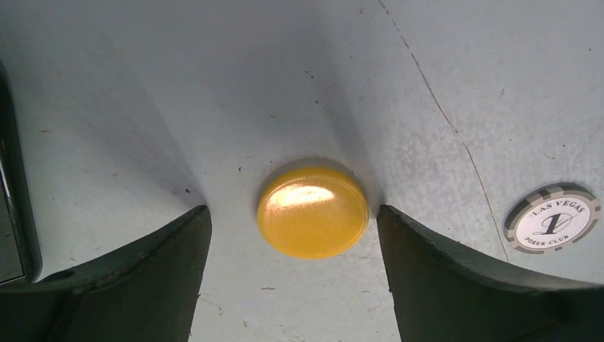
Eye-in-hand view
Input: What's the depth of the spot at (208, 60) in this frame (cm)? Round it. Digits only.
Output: 11
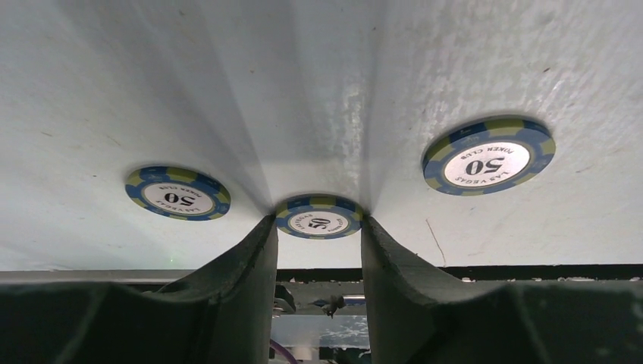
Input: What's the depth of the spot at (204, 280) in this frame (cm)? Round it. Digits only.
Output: 8
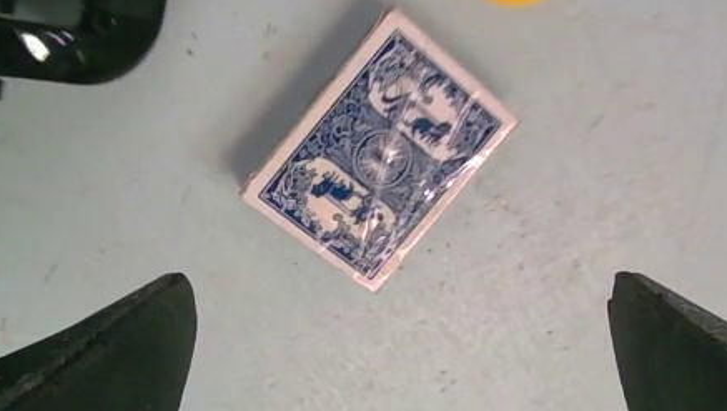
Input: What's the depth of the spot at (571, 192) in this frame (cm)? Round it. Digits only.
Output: 30
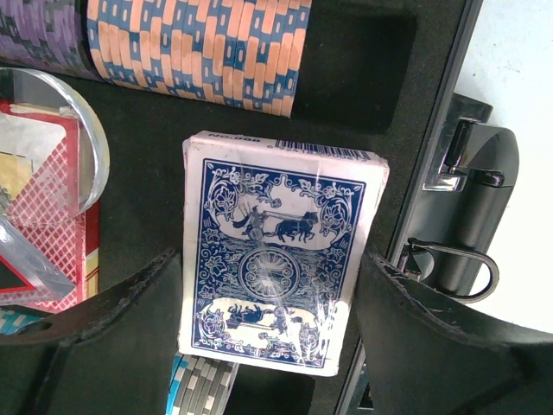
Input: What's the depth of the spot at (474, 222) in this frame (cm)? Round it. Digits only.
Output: 17
